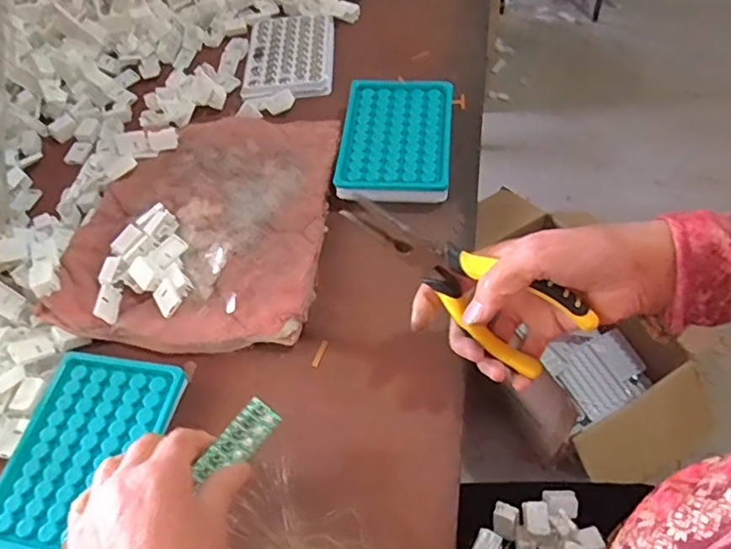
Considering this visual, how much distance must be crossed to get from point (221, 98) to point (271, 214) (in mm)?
171

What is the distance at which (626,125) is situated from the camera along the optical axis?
1.454 m

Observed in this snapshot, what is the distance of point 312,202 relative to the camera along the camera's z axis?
19.43 inches

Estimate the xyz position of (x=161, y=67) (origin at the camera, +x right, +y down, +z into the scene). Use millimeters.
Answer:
(-229, -232, 646)

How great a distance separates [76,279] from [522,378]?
0.345 meters

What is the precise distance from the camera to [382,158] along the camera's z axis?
502 mm

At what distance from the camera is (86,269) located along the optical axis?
46.0 cm

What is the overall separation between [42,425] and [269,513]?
7.16 inches

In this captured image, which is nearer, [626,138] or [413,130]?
[413,130]

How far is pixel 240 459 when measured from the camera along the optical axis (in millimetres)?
349

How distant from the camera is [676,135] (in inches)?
55.63

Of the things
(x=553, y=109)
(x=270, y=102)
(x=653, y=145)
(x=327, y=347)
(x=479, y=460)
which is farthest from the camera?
(x=553, y=109)

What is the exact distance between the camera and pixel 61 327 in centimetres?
43.3

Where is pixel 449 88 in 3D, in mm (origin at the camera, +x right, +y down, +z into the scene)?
(79, -174, 540)

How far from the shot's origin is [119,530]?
0.267 metres

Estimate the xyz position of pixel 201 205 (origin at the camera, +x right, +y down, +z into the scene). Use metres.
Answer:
(-0.143, -0.060, 0.503)

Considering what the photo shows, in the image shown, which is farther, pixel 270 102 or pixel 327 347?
pixel 270 102

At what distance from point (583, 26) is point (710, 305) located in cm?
164.6

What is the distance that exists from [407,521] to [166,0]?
2.077 feet

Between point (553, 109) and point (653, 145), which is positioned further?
point (553, 109)

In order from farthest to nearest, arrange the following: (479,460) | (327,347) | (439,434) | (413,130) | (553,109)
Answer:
1. (553,109)
2. (479,460)
3. (413,130)
4. (327,347)
5. (439,434)

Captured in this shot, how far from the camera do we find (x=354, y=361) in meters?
0.423

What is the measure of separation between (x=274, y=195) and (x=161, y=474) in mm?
275
